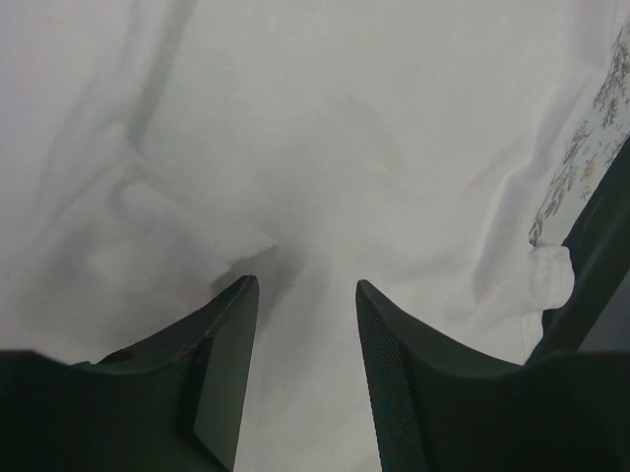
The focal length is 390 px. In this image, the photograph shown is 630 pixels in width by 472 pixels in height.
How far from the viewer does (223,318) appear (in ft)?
0.334

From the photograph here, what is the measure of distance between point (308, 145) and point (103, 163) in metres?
0.074

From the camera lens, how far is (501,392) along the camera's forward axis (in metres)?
0.043

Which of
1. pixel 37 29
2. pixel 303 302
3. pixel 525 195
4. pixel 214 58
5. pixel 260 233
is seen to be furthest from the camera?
pixel 525 195

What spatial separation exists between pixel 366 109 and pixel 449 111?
0.048 metres

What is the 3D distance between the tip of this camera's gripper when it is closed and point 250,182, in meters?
0.045

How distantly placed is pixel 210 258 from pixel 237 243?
12mm

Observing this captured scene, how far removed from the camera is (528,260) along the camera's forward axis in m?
0.231

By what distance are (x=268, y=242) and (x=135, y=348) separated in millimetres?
87

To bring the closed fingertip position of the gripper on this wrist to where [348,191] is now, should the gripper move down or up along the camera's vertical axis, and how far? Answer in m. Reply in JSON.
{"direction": "up", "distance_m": 0.039}

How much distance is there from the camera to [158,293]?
0.148 meters

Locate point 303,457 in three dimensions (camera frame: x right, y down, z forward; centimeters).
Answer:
(-0.2, 12.8, 22.5)

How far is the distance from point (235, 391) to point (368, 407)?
14.7 cm

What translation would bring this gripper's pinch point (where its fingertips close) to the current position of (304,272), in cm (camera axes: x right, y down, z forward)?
(0.0, -0.3, 2.7)

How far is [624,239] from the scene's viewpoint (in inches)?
12.32

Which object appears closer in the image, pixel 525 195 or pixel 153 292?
pixel 153 292

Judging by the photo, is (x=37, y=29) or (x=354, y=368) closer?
(x=37, y=29)

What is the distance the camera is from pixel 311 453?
0.744ft

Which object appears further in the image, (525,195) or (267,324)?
(525,195)

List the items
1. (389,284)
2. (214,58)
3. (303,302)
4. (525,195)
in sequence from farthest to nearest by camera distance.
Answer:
(525,195) → (389,284) → (303,302) → (214,58)

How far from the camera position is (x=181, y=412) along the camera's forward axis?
0.224 feet

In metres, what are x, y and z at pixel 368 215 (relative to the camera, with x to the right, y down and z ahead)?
(0.029, -0.011, 0.182)

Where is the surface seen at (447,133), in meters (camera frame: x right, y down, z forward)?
(0.068, -0.052, 0.186)

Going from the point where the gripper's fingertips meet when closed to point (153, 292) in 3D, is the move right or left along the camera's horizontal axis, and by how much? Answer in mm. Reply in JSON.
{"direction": "left", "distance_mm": 58}

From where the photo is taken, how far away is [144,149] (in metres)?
0.128

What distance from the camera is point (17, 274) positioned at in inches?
4.88
